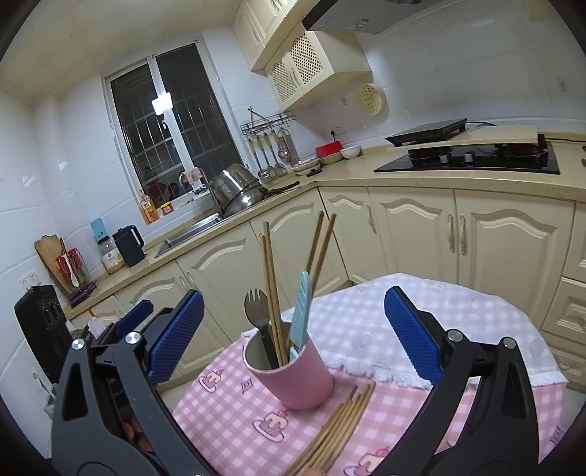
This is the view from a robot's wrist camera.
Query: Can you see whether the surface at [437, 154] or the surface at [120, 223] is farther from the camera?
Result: the surface at [120, 223]
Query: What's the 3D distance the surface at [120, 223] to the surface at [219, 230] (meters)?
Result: around 0.908 m
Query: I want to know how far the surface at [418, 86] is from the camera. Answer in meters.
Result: around 0.934 m
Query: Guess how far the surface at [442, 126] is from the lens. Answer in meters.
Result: around 0.648 m
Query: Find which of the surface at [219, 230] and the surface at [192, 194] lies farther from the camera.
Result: the surface at [192, 194]
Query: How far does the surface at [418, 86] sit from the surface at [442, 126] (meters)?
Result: around 0.505 m
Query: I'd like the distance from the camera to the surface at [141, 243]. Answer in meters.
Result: around 1.135 m
